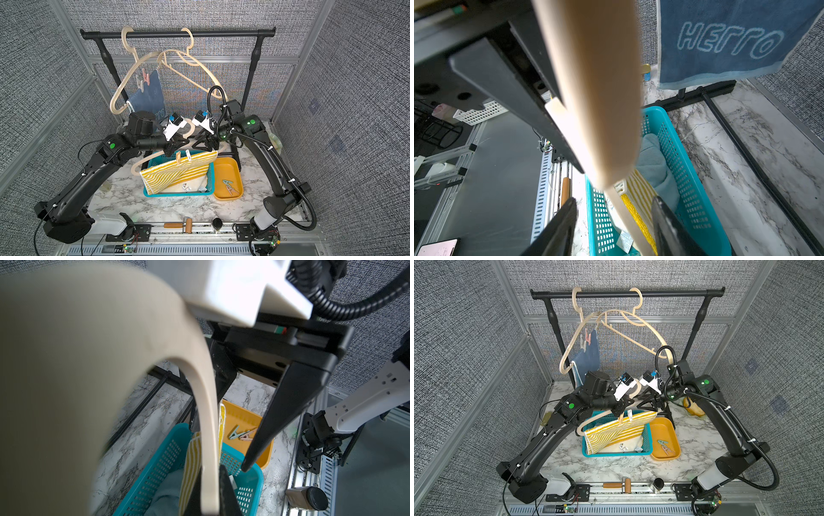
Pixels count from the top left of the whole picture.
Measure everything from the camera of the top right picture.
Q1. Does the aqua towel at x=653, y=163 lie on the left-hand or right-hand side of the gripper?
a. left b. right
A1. b

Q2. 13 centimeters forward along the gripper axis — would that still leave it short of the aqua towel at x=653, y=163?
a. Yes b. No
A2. a

